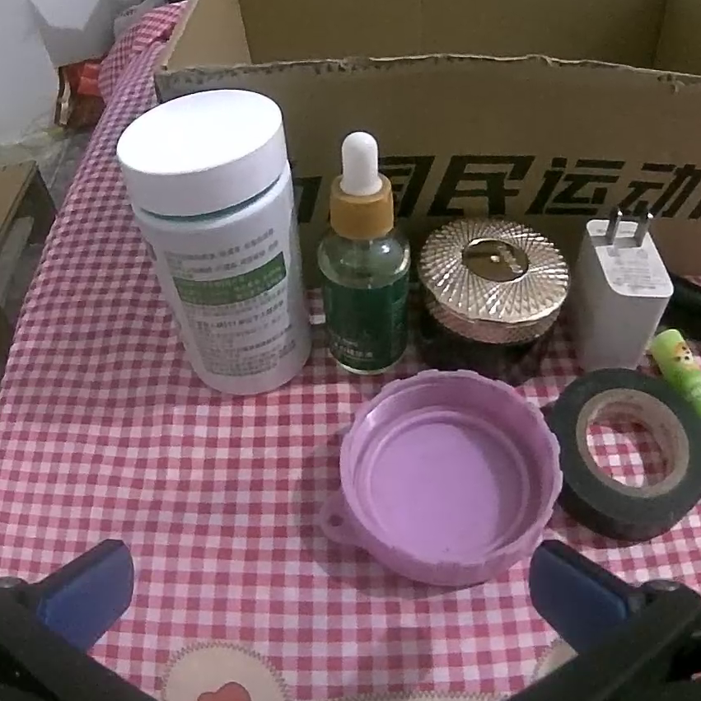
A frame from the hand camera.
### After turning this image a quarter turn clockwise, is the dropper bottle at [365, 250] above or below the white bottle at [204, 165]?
below

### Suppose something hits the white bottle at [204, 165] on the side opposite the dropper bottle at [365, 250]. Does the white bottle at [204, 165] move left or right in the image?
right

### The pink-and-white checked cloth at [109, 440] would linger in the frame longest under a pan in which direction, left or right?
left

